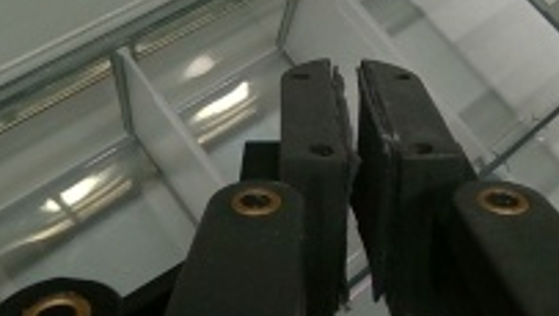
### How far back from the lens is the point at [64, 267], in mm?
142 mm

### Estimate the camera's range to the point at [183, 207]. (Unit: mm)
151 mm

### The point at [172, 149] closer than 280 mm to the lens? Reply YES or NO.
YES

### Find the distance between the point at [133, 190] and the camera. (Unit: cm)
15.1 cm

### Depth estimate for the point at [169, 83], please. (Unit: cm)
16.2 cm

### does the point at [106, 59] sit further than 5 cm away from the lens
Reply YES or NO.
YES

